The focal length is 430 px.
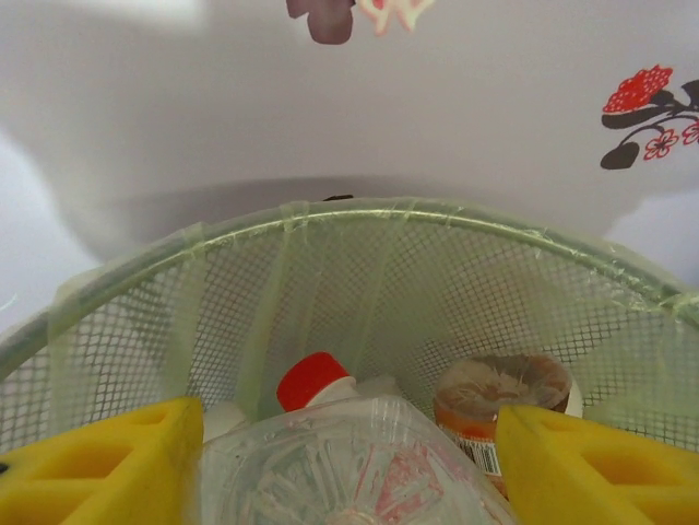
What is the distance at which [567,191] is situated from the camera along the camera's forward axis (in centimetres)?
26.4

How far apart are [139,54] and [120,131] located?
0.112 feet

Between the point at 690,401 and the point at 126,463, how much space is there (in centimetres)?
17.3

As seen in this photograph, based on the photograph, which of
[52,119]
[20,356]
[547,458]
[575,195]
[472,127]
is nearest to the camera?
[547,458]

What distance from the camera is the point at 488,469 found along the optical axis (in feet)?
0.50

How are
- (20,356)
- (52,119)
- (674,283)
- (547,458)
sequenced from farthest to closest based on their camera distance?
1. (52,119)
2. (674,283)
3. (20,356)
4. (547,458)

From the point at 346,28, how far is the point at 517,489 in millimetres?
159

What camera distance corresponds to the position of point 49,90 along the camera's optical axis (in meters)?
0.16

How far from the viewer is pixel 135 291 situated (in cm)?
13.7

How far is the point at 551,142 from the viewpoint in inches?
9.05

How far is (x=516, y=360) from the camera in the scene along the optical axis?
0.18 meters

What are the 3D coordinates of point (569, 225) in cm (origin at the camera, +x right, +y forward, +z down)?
(15.0, 29.1, -2.5)

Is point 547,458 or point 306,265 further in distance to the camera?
point 306,265

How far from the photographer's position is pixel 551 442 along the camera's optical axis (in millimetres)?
72

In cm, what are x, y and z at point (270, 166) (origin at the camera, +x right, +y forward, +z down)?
(-3.7, 20.2, -4.5)

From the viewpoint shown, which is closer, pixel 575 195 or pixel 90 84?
pixel 90 84

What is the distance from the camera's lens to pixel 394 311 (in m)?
0.18

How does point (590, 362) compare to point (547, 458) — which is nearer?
point (547, 458)

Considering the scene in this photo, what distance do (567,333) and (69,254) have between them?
234 millimetres

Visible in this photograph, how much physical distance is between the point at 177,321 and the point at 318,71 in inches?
4.38

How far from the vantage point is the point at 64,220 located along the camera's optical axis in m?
0.20

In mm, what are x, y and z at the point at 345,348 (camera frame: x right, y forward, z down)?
(-2, 195, 39)

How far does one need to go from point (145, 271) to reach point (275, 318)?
52mm
